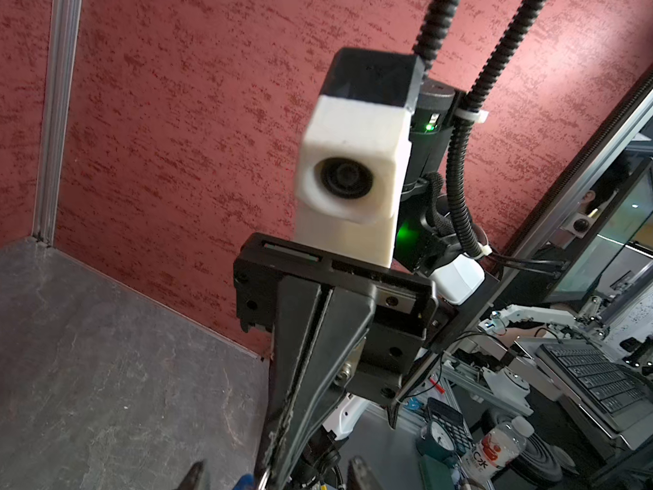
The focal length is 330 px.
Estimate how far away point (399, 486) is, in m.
0.709
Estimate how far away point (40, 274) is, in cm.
72.9
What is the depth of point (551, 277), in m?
0.513
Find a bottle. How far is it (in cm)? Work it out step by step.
Location: (500, 446)
Endpoints: (466, 474), (528, 422)
Size in pixels = √((528 − 466)² + (474 − 422)²) = 81 px
True size ≈ 18.0 cm
Depth = focal length × true size ÷ size in pixels = 330 × 18.0 ÷ 81 = 73.3 cm
